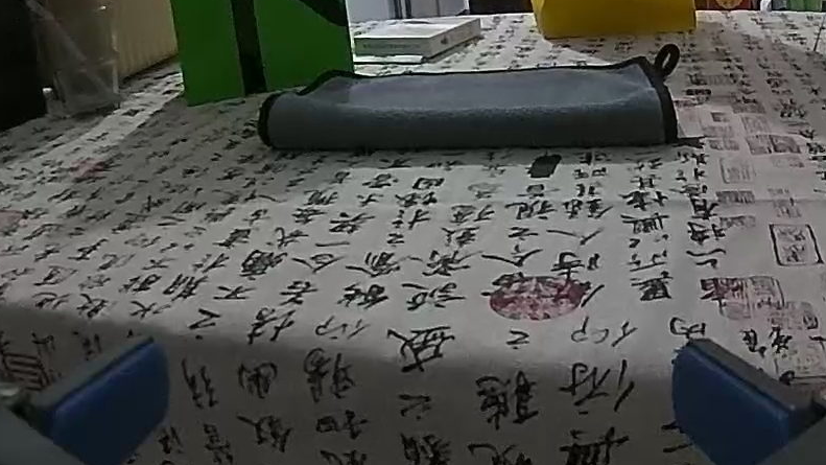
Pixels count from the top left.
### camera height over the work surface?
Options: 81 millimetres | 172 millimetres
172 millimetres

